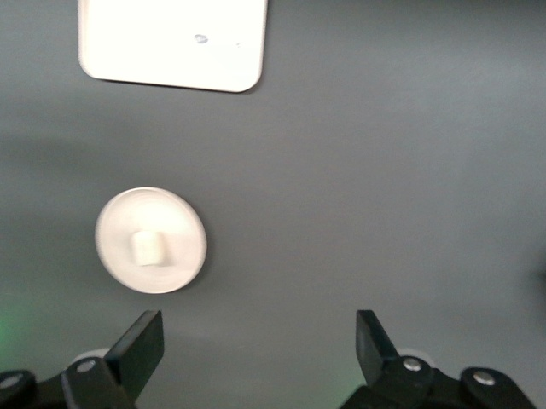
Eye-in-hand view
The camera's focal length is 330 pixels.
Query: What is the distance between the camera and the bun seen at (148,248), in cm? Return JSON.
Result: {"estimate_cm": 58.5}
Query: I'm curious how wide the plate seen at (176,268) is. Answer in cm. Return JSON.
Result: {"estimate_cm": 20.8}
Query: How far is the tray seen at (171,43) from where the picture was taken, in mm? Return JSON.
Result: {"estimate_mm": 545}
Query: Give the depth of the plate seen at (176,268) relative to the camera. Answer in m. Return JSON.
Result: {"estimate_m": 0.609}
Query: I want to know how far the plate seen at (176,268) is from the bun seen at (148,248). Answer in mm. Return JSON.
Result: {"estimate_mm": 64}
